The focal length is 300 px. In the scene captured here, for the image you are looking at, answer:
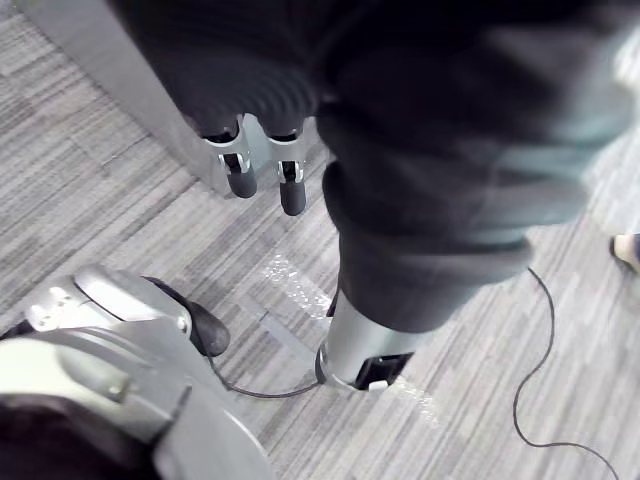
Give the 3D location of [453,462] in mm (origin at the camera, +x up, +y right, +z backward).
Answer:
(-506, 299, -728)

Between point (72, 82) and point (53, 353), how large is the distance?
1.996 ft

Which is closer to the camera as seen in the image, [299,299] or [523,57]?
[523,57]

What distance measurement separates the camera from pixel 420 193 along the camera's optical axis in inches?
2.34

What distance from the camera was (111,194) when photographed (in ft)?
1.801

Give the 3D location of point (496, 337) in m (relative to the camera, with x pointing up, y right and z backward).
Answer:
(-0.233, 0.452, -0.818)

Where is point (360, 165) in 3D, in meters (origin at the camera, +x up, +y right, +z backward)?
(0.018, 0.007, -0.062)

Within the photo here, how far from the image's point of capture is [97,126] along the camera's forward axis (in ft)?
1.822

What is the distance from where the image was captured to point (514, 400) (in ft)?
2.678

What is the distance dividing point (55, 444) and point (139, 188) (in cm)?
50.5

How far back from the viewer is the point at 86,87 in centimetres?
56.0

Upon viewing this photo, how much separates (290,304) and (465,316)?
1.528 feet

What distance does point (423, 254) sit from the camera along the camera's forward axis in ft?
0.231

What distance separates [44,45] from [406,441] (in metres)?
1.080

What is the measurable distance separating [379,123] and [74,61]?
2.522 feet

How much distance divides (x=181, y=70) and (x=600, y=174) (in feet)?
4.637

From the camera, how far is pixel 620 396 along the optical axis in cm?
97.7

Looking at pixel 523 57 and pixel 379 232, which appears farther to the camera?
pixel 379 232

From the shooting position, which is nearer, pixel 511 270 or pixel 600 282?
pixel 511 270

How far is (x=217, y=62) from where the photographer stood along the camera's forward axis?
6.4 cm

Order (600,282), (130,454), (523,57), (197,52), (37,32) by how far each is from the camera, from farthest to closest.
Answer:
1. (600,282)
2. (37,32)
3. (130,454)
4. (197,52)
5. (523,57)

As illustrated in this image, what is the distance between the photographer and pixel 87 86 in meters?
0.561

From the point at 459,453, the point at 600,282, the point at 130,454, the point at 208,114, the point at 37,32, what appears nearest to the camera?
the point at 208,114
